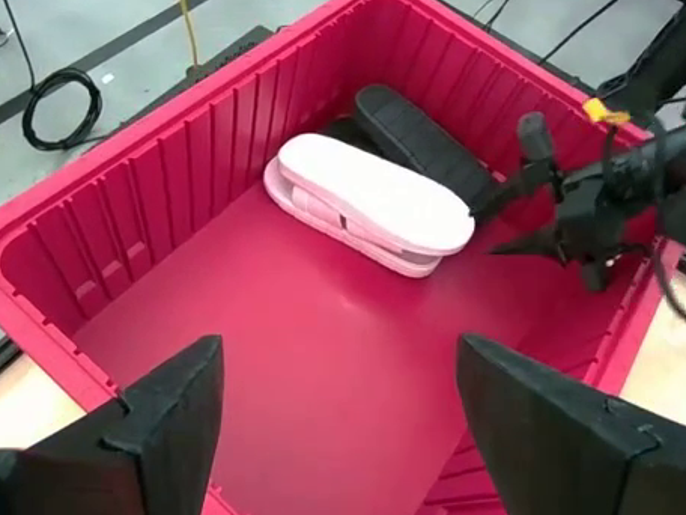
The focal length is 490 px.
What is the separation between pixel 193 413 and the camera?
0.253 feet

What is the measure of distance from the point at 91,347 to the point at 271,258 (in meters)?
0.23

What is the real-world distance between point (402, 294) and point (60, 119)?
1575 mm

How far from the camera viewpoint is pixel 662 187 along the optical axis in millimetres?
408

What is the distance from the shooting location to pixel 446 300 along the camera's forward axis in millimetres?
629

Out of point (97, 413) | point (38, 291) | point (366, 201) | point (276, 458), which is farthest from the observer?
point (366, 201)

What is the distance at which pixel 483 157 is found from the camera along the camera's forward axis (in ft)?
2.20

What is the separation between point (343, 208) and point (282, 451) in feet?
0.91

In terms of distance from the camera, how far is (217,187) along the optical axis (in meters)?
0.56

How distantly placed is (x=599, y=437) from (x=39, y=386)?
0.53 meters

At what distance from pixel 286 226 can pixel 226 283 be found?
0.368ft

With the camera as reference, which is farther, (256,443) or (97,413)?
(256,443)

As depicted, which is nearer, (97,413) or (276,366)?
(97,413)

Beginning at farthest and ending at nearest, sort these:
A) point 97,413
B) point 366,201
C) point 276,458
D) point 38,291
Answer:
point 366,201, point 276,458, point 38,291, point 97,413

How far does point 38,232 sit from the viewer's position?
366mm

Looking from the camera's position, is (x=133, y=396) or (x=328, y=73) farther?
(x=328, y=73)

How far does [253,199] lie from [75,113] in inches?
55.33

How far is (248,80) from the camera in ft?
1.58

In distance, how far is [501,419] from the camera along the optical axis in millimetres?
89

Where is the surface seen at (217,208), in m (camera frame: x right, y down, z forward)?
(-0.157, -0.061, 0.596)

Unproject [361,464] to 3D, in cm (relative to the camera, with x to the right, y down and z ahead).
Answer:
(1.9, 21.4, 50.5)

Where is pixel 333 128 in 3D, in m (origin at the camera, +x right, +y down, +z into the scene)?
(-0.015, -0.174, 0.665)

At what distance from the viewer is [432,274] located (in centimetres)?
64.2
